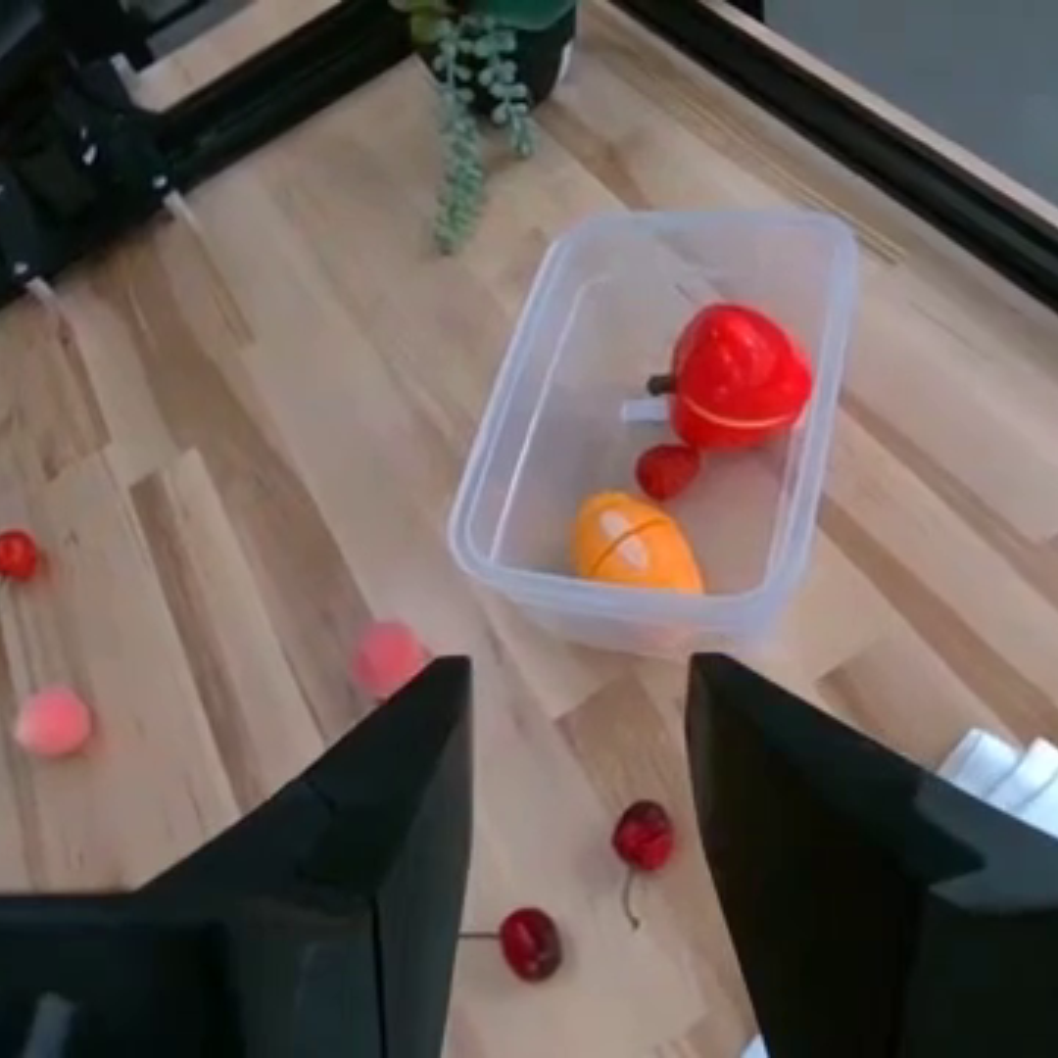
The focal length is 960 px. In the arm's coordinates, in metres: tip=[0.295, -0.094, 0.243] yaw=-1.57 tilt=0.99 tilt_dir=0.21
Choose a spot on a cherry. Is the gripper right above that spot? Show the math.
Cherry: pixel (642, 833)
Spot straight below the gripper: (769, 1009)
Error right in the picture ~ -0.034 m
Error up in the picture ~ 0.056 m
Picture right, in the arm's axes = (cos(yaw), sin(yaw)) = (cos(-1.57), sin(-1.57)) = (0.001, -1.000)
Picture up, in the arm's axes = (-sin(yaw), cos(yaw)) = (1.000, 0.001)
Move = error right * picture right + error up * picture up = -0.034 * (0.001, -1.000) + 0.056 * (1.000, 0.001) = (0.056, 0.034) m
Goal = tip + move = (0.295, -0.094) + (0.056, 0.034) = (0.351, -0.060) m
Distance to move = sqrt(0.056**2 + 0.034**2) = 0.066 m
Lined up (within 0.02 m)? 0.066 >= 0.02, so no
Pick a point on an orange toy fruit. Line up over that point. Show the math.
Orange toy fruit: pixel (630, 539)
Spot straight below the gripper: (769, 1009)
Error right in the picture ~ -0.025 m
Error up in the picture ~ 0.159 m
Picture right, in the arm's axes = (cos(yaw), sin(yaw)) = (cos(-1.57), sin(-1.57)) = (0.001, -1.000)
Picture up, in the arm's axes = (-sin(yaw), cos(yaw)) = (1.000, 0.001)
Move = error right * picture right + error up * picture up = -0.025 * (0.001, -1.000) + 0.159 * (1.000, 0.001) = (0.159, 0.025) m
Goal = tip + move = (0.295, -0.094) + (0.159, 0.025) = (0.454, -0.069) m
Distance to move = sqrt(0.159**2 + 0.025**2) = 0.161 m
Lined up before the move (within 0.02 m)? 0.161 >= 0.02, so no
